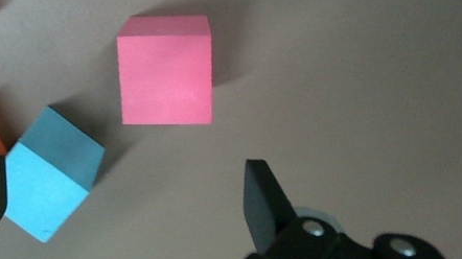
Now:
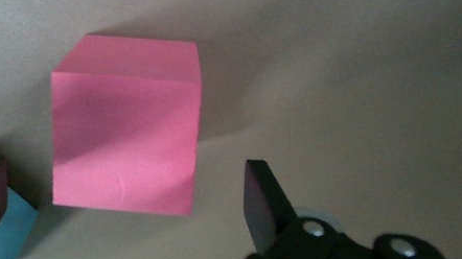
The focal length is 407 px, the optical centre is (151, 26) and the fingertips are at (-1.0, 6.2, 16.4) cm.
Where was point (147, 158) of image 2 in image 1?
[180, 87]
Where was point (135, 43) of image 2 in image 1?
[165, 19]
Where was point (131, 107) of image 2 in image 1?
[167, 56]
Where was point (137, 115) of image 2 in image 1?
[172, 60]
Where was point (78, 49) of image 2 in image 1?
[129, 25]
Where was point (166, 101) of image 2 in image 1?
[190, 50]
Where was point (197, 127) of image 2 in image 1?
[211, 66]
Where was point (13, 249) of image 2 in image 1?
[89, 179]
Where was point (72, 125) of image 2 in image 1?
[132, 70]
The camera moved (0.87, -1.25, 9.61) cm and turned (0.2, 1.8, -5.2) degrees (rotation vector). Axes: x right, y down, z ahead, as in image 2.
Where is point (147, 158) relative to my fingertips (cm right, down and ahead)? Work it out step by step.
Match in image 1: (180, 87)
Lens distortion: small
Corrected for the turn = (180, 87) rotated by (-0.2, -1.8, 5.2) degrees = (162, 90)
Disparity in y = 90 − 158 = -68 px
Pixels from centre = 90 − 26 = 64 px
Depth = (focal length × move down − pixels from centre × move ahead) ÷ disparity = (407 × (-1.25) − 64 × 9.61) ÷ (-68) = (-508.75 − 615.04) ÷ (-68) = -1123.79 ÷ (-68) = 16.5 cm
Right of the camera = (x − centre x) × depth ÷ focal length = (147 − 151) × 16.5 ÷ 407 = -0.2 cm
Down from the camera = (y − centre y) × depth ÷ focal length = (158 − 26) × 16.5 ÷ 407 = 5.4 cm
Offset = (right, down, depth) − fingertips = (-0.2, 5.4, 16.5) − (-1.0, 6.2, 16.4) = (0.8, -0.8, 0.1) cm
Would the fingertips close on that exact spot? yes
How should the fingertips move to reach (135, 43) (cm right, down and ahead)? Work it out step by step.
Match in image 1: (165, 19)
Lens distortion: small
Corrected for the turn = (165, 19) rotated by (-0.2, -1.8, 5.2) degrees = (153, 21)
Disparity in y = 21 − 43 = -22 px
Pixels from centre = 21 − 26 = -5 px
Depth = (focal length × move down − pixels from centre × move ahead) ÷ disparity = (407 × (-1.25) − (-5) × 9.61) ÷ (-22) = (-508.75 − (-48.05)) ÷ (-22) = -460.7 ÷ (-22) = 20.9 cm
Right of the camera = (x − centre x) × depth ÷ focal length = (135 − 151) × 20.9 ÷ 407 = -0.8 cm
Down from the camera = (y − centre y) × depth ÷ focal length = (43 − 26) × 20.9 ÷ 407 = 0.9 cm
Offset = (right, down, depth) − fingertips = (-0.8, 0.9, 20.9) − (-1.0, 6.2, 16.4) = (0.2, -5.3, 4.5) cm
Would the fingertips close on that exact spot? no
